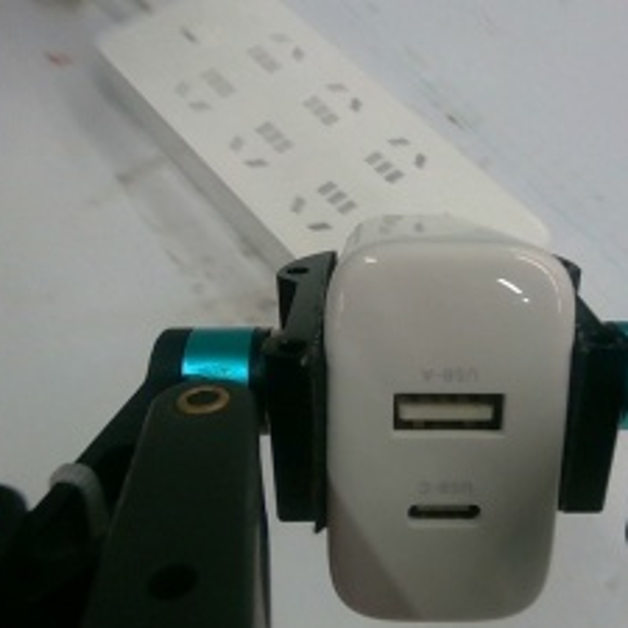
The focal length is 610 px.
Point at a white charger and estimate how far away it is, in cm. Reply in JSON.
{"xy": [450, 308], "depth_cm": 8.4}
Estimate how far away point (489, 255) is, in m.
0.083
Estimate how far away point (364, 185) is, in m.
0.246
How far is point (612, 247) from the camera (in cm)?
27.3
